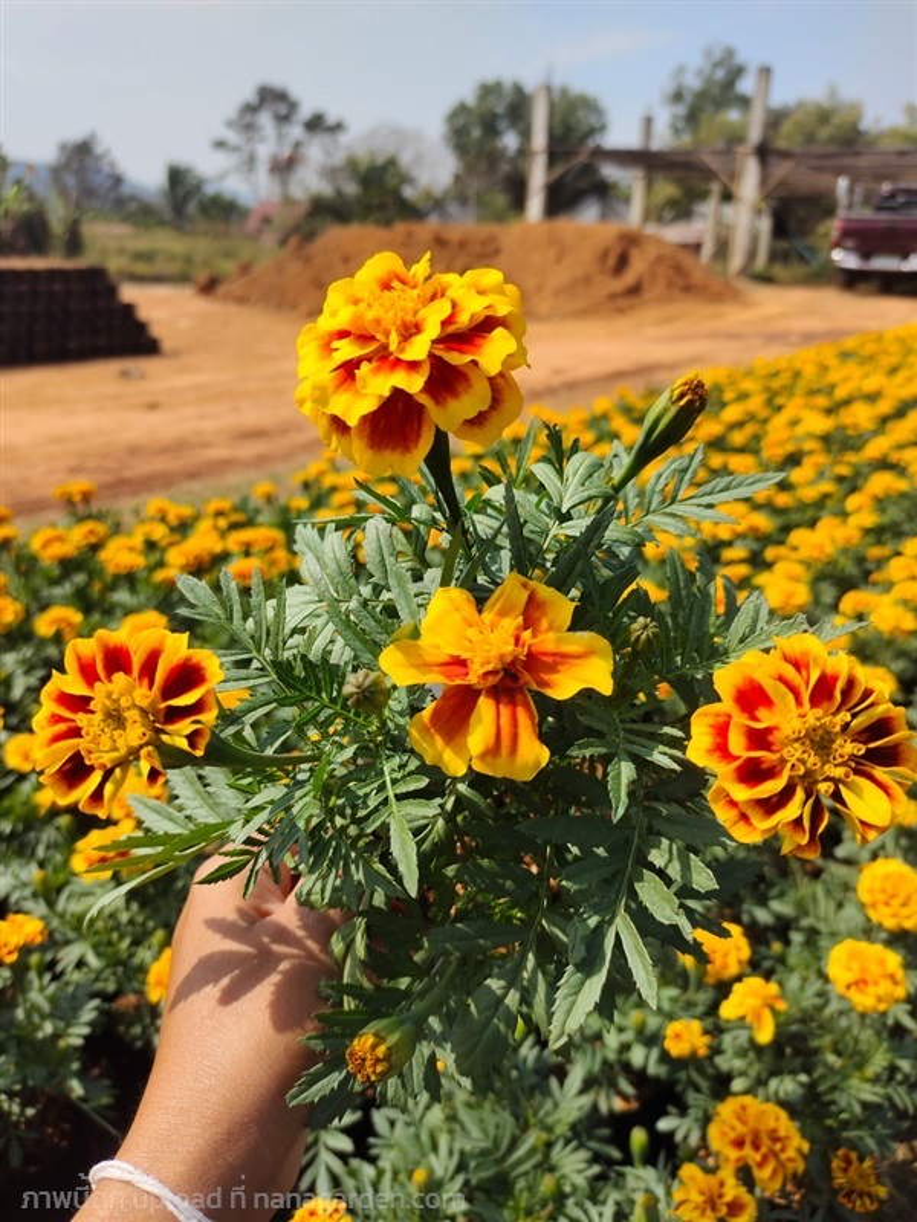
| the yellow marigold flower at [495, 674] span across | 46 millimeters |
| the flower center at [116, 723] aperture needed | 18 millimeters |
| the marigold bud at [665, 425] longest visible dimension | 32 millimeters |
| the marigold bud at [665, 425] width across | 10 millimeters |
